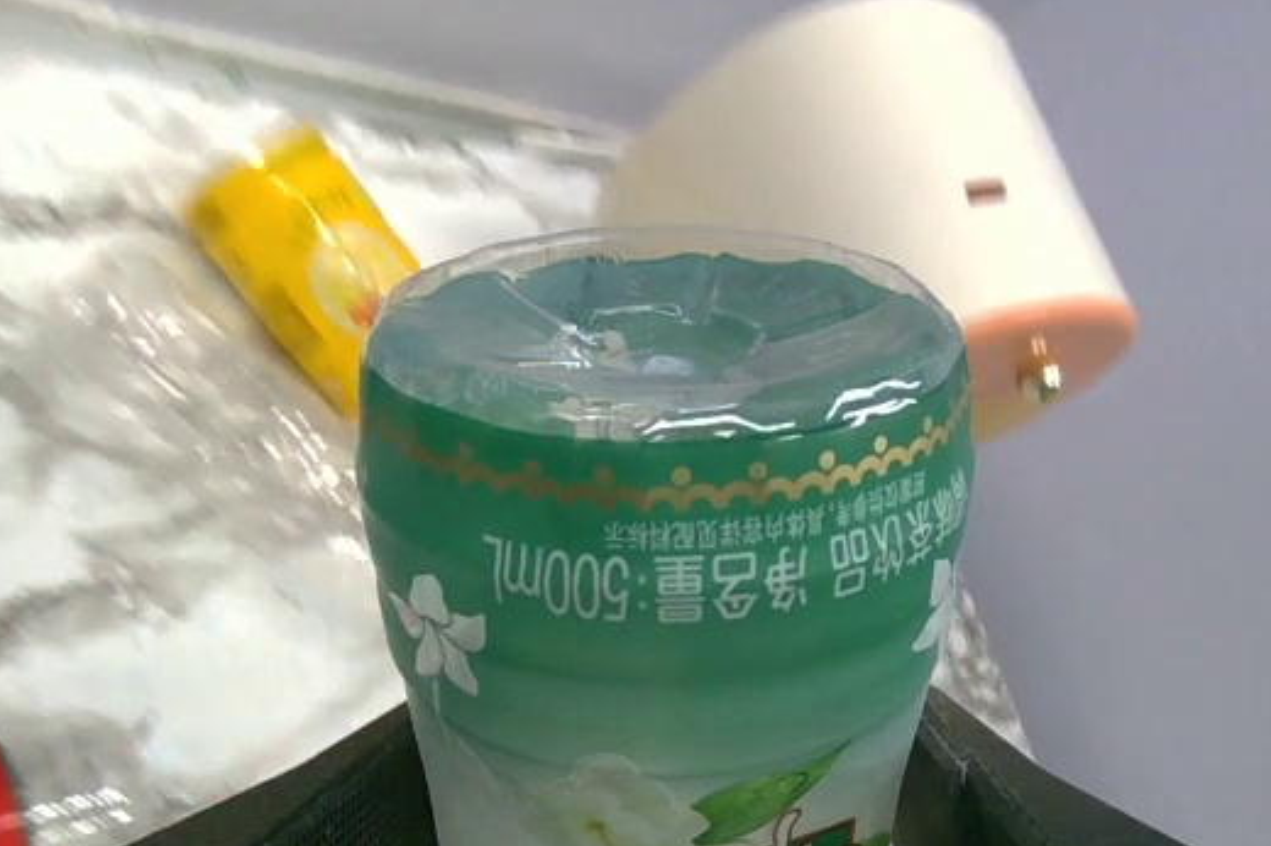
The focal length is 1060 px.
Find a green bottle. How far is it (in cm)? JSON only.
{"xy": [666, 438], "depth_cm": 7.4}
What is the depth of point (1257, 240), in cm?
69.8
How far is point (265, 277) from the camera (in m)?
0.433
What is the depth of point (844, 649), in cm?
8.6
